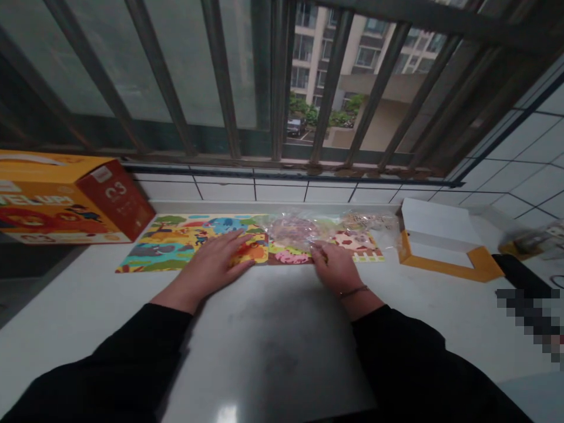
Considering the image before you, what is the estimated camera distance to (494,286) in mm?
374

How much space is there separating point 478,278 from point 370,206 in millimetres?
362

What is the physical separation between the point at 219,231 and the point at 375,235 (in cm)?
45.3

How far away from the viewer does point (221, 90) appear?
374 millimetres

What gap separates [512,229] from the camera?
1.737ft

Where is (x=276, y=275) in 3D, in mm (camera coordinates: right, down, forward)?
(-10, 190, 422)

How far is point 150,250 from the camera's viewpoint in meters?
0.483

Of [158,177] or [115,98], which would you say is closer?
[115,98]

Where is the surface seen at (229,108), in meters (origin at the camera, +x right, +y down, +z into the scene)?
(-0.100, -0.274, 0.399)

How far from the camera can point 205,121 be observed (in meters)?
0.515

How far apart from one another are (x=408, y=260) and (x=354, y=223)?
0.195m

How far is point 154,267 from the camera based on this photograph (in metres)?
0.447

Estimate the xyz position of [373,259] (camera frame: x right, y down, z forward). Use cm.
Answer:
(24.5, 17.0, 47.0)

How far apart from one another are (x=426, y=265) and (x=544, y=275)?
0.394 meters

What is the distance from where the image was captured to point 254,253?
1.589ft

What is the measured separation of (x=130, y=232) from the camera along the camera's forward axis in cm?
49.4

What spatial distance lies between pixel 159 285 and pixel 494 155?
92.3 cm

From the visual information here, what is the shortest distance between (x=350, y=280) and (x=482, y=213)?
72.9cm

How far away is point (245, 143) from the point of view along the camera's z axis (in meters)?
0.575
